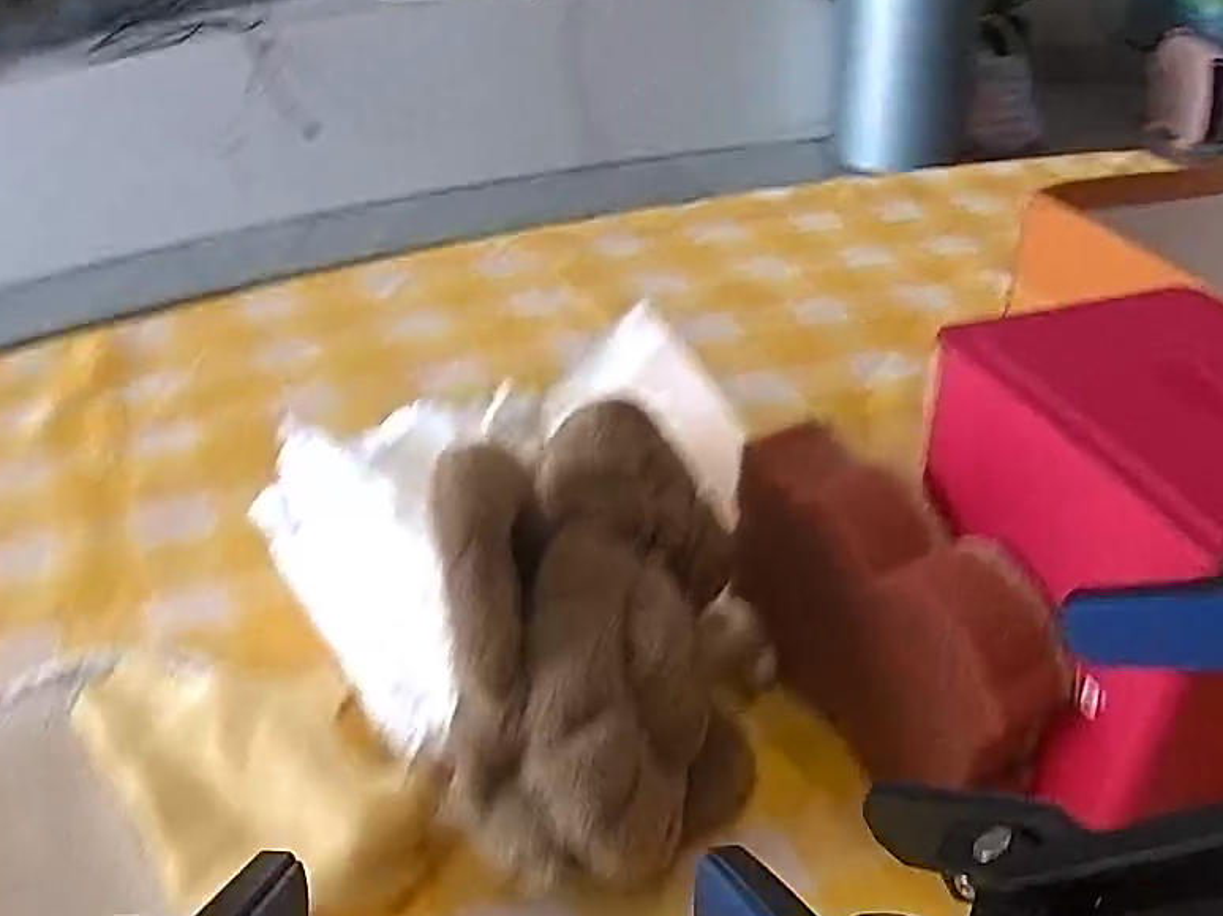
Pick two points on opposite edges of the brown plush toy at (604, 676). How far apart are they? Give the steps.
True size ≈ 12.5 cm
Edges: (585, 408), (619, 888)
Size in pixels = √((619 − 585)² + (888 − 408)²) = 481 px
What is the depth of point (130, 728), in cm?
34.0
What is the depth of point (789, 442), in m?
0.334
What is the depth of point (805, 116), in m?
1.896
